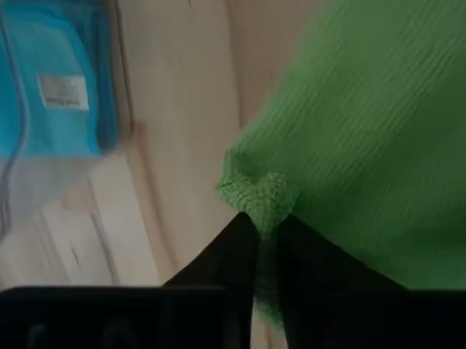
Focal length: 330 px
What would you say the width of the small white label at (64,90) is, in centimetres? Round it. Probably around 2cm.
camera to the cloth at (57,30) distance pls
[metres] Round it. Estimated at 0.18m.
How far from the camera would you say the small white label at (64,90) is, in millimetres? Somewhere near 197mm.
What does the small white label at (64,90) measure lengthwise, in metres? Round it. Looks like 0.03m.
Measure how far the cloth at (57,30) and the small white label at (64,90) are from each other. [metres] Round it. They're about 0.04m apart.
